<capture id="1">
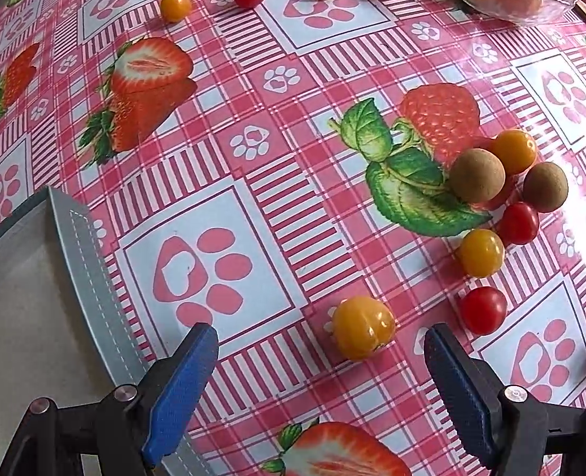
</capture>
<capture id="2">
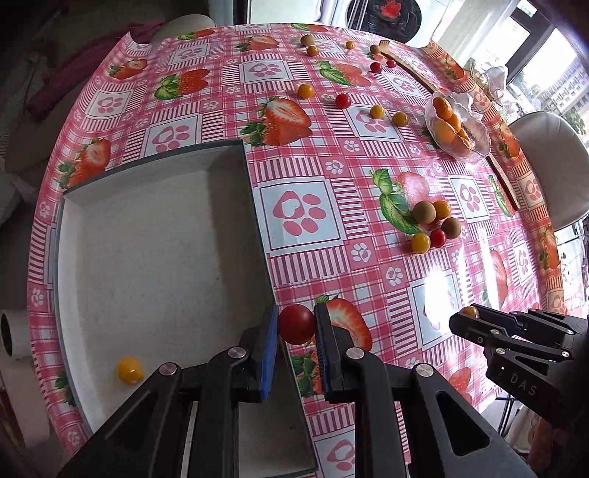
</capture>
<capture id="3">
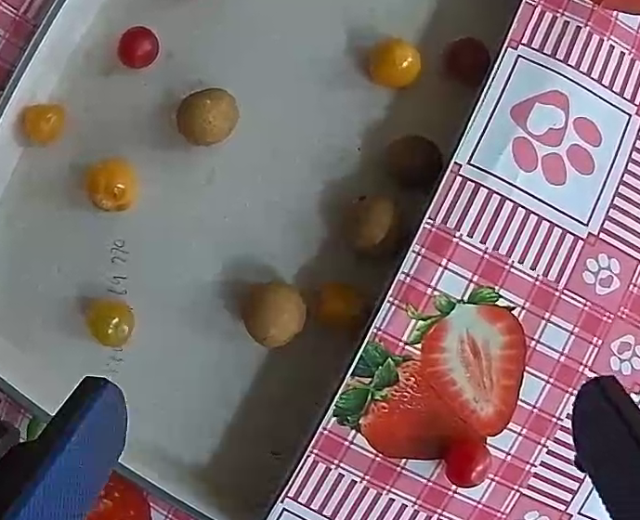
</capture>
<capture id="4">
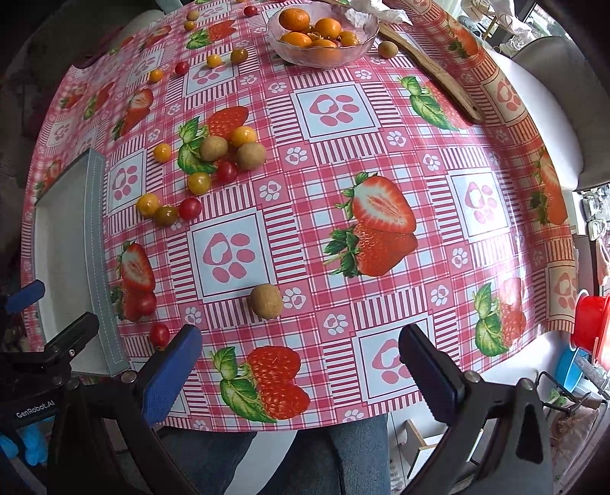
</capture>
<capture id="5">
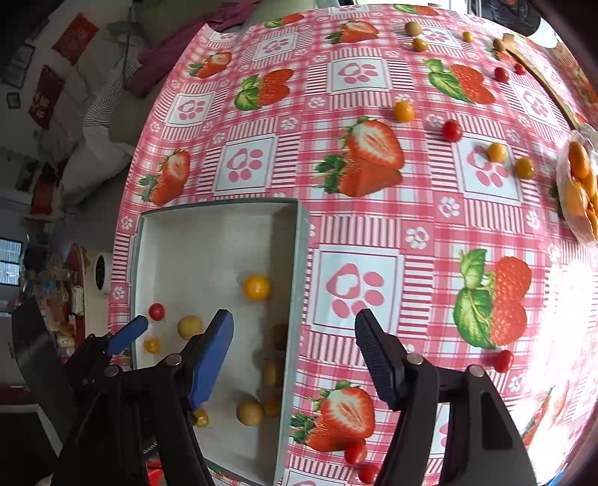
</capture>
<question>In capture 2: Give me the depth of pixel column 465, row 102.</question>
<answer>~27.3 centimetres</answer>
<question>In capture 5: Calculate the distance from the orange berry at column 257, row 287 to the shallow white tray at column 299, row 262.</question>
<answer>~4.2 centimetres</answer>
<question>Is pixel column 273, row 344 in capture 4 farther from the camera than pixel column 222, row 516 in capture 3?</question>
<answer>no</answer>
